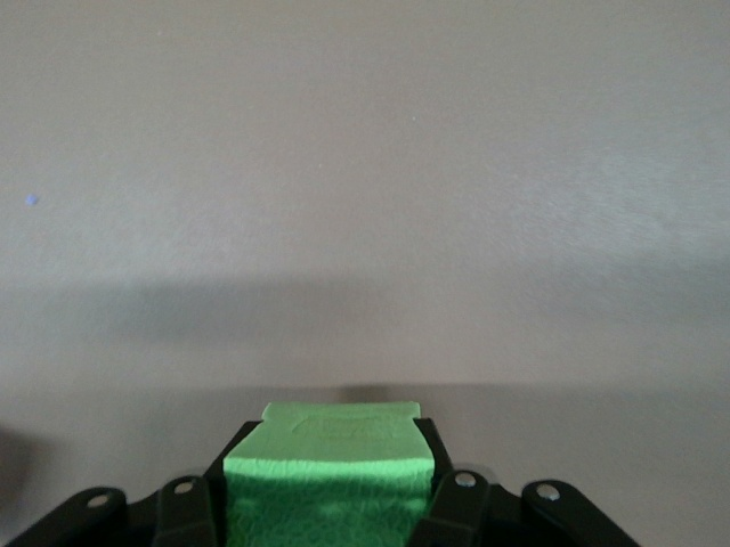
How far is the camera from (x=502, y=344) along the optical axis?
0.694ft

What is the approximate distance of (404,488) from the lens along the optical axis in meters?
0.12

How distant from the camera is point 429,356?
8.47 inches

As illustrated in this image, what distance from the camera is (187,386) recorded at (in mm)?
229

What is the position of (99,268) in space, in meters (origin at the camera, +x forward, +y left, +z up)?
(0.232, 0.142, 0.004)

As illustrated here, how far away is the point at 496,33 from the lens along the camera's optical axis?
207 millimetres

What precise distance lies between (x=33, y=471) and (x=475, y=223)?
0.27m

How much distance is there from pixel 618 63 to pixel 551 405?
16.3 cm

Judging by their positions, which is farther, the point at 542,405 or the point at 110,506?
the point at 542,405

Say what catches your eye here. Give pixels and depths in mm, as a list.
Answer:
- green block (327, 467): 118 mm

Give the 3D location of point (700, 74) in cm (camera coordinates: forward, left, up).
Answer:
(19.8, -15.1, 9.1)

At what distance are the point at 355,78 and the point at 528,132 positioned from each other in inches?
3.44

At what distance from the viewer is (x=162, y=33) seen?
0.22m

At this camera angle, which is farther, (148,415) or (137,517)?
(148,415)

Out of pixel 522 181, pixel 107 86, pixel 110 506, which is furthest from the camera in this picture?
pixel 107 86

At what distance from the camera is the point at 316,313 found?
221mm

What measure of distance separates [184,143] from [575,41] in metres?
0.20

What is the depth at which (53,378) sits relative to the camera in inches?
9.34
